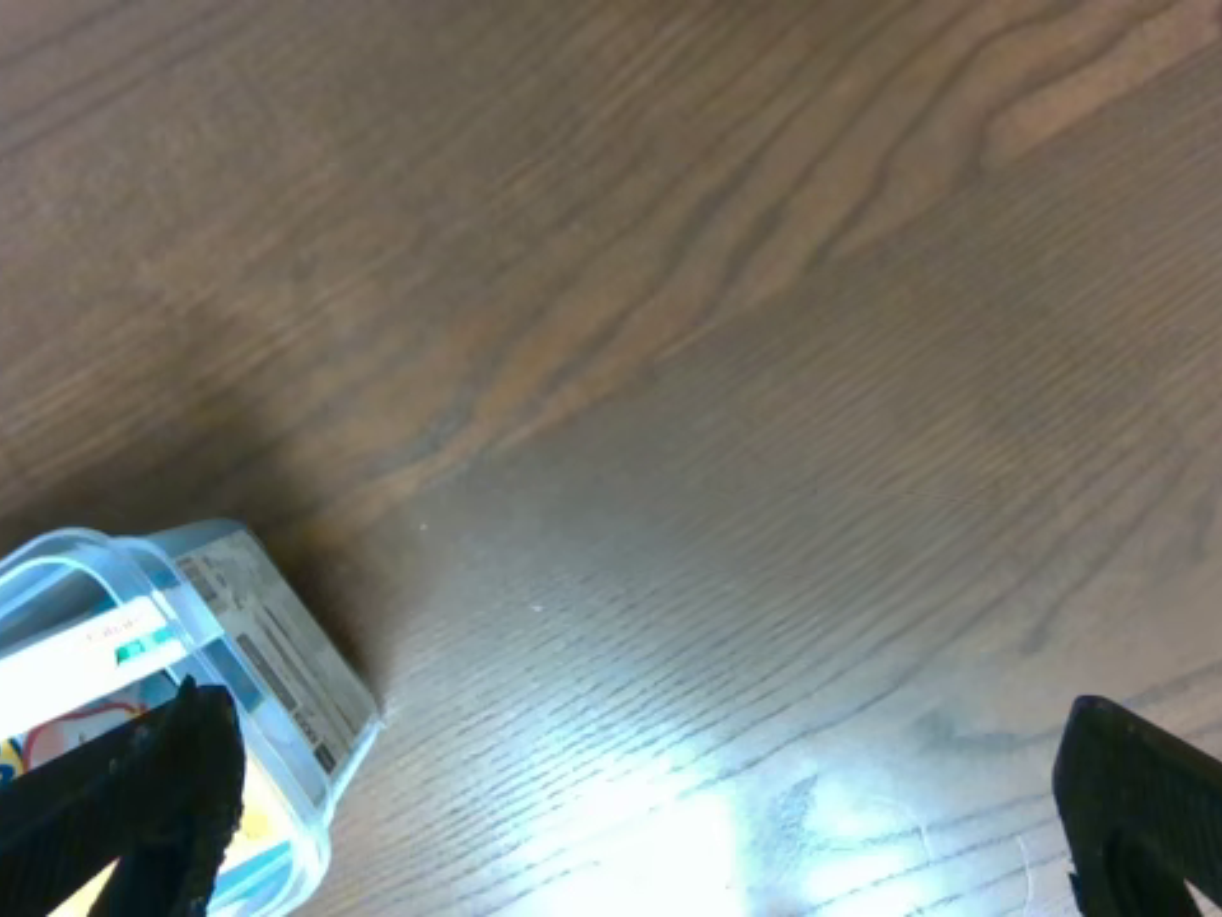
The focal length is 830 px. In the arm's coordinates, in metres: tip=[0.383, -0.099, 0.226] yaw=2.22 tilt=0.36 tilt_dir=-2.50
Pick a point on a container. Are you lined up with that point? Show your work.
Container: at (187, 582)
Spot straight below the gripper: (647, 503)
Error right in the image ≈ -0.150 m
Error up in the image ≈ -0.019 m
Image right, in the arm's axes = (cos(yaw), sin(yaw)) = (cos(2.22), sin(2.22)) = (-0.605, 0.797)
Image up, in the arm's axes = (-sin(yaw), cos(yaw)) = (-0.797, -0.605)
Move = error right × image right + error up × image up = -0.150 × (-0.605, 0.797) + (-0.019) × (-0.797, -0.605) = (0.106, -0.108) m
Goal = tip + move = (0.383, -0.099) + (0.106, -0.108) = (0.489, -0.207) m
Distance to move = √(0.106² + (-0.108)²) = 0.151 m
Lined up (within 0.02 m)? 0.151 ≥ 0.02, so no
